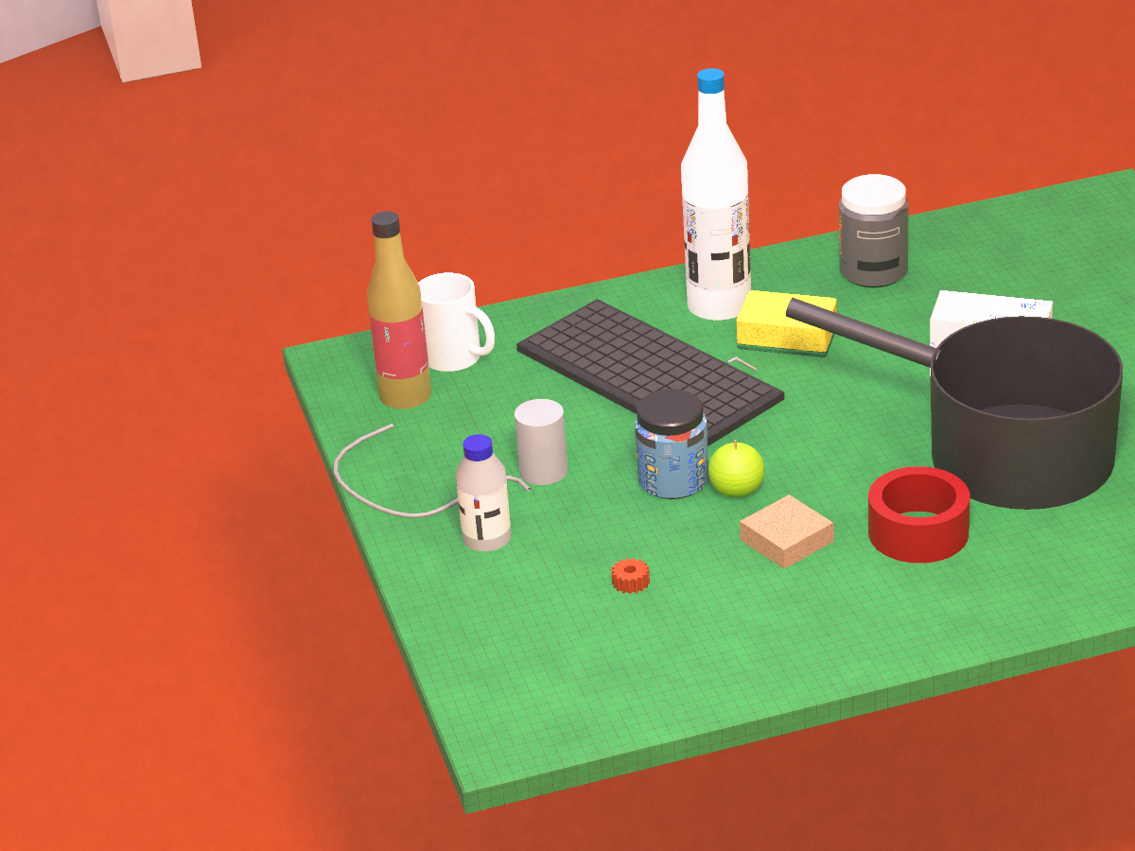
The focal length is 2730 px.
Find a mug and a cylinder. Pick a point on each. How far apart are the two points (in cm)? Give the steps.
Mug: at (453, 322), depth ≈ 311.0 cm
Cylinder: at (541, 442), depth ≈ 291.6 cm
Gap in the image plane ≈ 16.9 cm
Depth gap = 311.0 - 291.6 = 19.4 cm
Straight-line distance = √(gap in the image plane² + depth gap²) = √(16.9² + 19.4²) = 25.7 cm
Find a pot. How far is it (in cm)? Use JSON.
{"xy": [1013, 386], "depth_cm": 299.7}
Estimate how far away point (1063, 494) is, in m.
2.85
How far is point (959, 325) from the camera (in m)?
3.02
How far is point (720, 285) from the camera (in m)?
3.17
